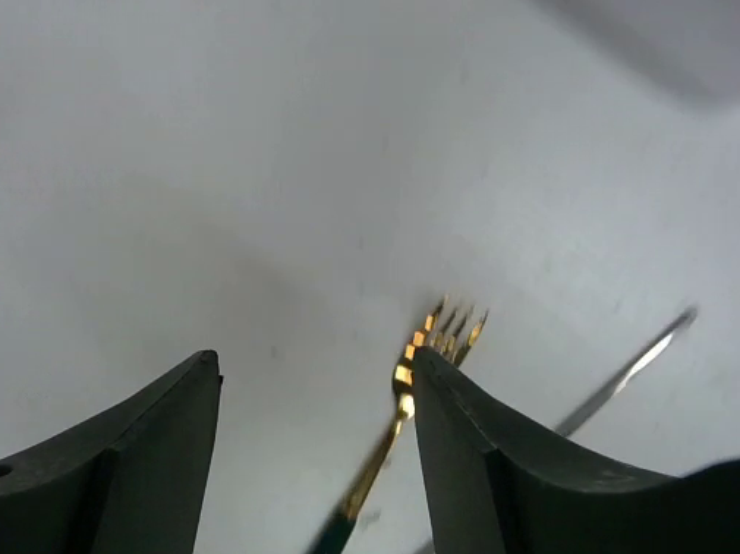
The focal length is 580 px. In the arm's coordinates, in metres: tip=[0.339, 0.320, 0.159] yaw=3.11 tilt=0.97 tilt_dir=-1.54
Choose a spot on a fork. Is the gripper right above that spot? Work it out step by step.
Fork: pixel (447, 336)
Where the gripper would land: (351, 351)
Gap right in the picture ≈ 0.043 m
Gap up in the picture ≈ 0.006 m
Picture right, in the arm's axes = (cos(yaw), sin(yaw)) = (cos(3.11), sin(3.11)) = (-1.000, 0.032)
Picture up, in the arm's axes = (-sin(yaw), cos(yaw)) = (-0.032, -1.000)
Move = gap right × picture right + gap up × picture up = 0.043 × (-1.000, 0.032) + 0.006 × (-0.032, -1.000) = (-0.043, -0.005) m
Target = tip + move = (0.339, 0.320) + (-0.043, -0.005) = (0.296, 0.315) m
Distance to move = √((-0.043)² + (-0.005)²) = 0.043 m
Lined up (within 0.02 m)? 0.043 ≥ 0.02, so no
